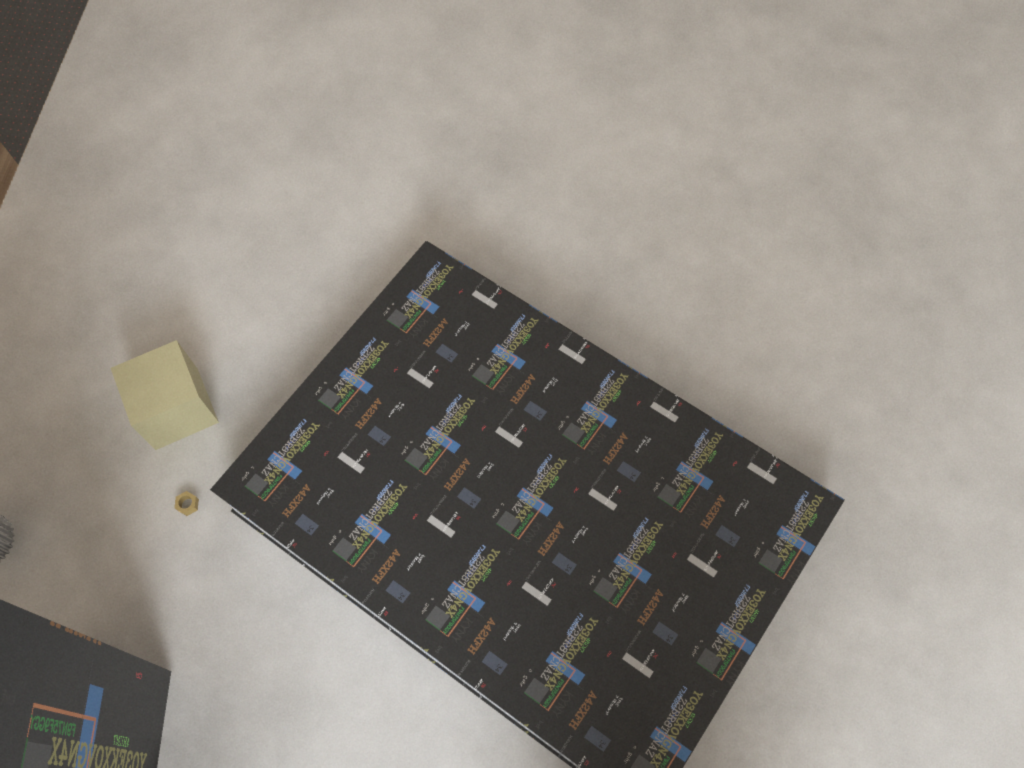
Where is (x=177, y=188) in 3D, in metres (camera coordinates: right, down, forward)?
(-0.185, -0.108, 0.549)

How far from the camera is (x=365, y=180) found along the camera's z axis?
54.9 cm

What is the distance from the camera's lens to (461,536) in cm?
43.1

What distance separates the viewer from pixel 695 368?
0.499m

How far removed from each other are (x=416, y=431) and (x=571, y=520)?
81 millimetres

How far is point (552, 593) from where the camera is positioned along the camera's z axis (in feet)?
1.381

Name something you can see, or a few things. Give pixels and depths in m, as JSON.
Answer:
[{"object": "cube", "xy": [164, 395], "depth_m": 0.462}]

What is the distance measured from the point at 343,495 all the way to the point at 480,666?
0.096 m

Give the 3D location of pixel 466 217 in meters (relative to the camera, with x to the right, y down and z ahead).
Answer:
(-0.025, -0.090, 0.538)

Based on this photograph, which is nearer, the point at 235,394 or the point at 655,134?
the point at 235,394

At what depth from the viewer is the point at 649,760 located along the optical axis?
0.393 m

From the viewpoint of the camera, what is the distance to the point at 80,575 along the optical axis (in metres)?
0.462

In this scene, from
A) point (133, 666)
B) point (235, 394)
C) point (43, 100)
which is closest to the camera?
point (133, 666)

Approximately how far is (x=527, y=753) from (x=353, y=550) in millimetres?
115

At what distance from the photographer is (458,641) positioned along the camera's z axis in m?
0.413

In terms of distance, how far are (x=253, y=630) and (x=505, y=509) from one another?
5.05 inches

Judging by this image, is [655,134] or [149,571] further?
[655,134]

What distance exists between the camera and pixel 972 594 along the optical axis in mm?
451
